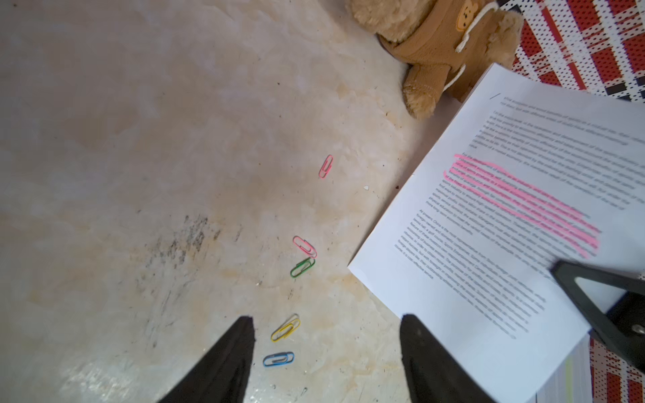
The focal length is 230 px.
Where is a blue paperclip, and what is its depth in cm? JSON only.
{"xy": [281, 358], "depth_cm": 20.3}
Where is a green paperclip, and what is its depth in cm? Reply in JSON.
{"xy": [310, 261], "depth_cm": 22.5}
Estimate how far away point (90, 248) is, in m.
0.150
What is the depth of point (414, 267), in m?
0.261
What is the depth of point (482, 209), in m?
0.250
